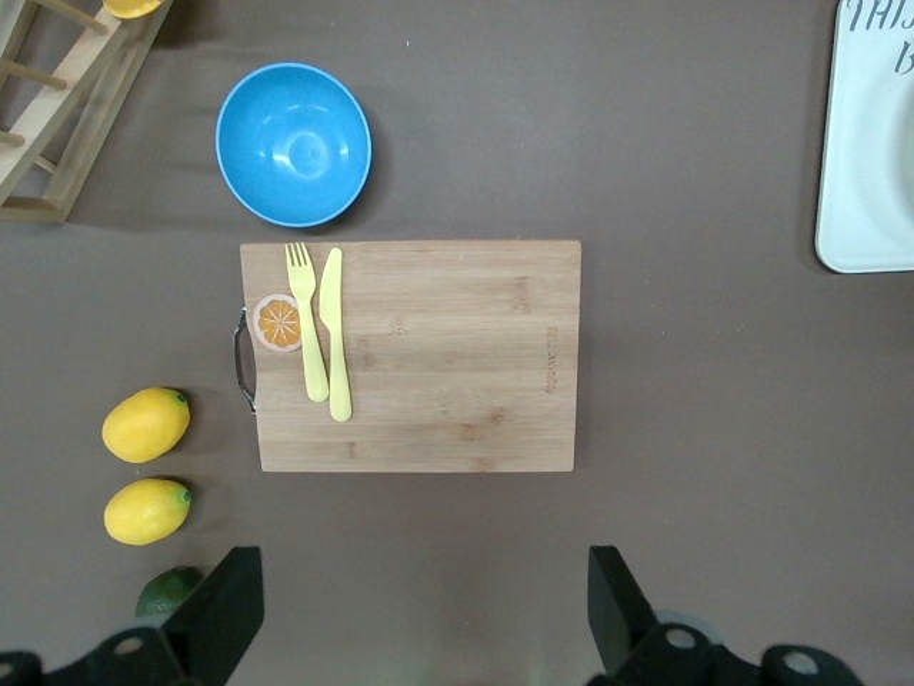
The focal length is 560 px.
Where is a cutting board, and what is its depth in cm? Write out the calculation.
Location: (461, 327)
Edge pixels: (254, 356), (577, 356)
Size in the image = 577 - 254 = 323 px
Physical size ~ 32.4 cm
Distance from the camera = focal length * physical size / size in the image = 560 * 32.4 / 323 = 56.2 cm
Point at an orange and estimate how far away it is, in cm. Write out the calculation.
Location: (277, 329)
Edge pixels: (277, 295), (277, 350)
Size in the image = 350 - 295 = 55 px
Physical size ~ 5.5 cm
Distance from the camera = focal length * physical size / size in the image = 560 * 5.5 / 55 = 56.0 cm
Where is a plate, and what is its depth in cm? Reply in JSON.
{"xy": [864, 227], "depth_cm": 53.2}
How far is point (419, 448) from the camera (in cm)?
57.7
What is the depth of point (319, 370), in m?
0.554
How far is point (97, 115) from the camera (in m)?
0.506
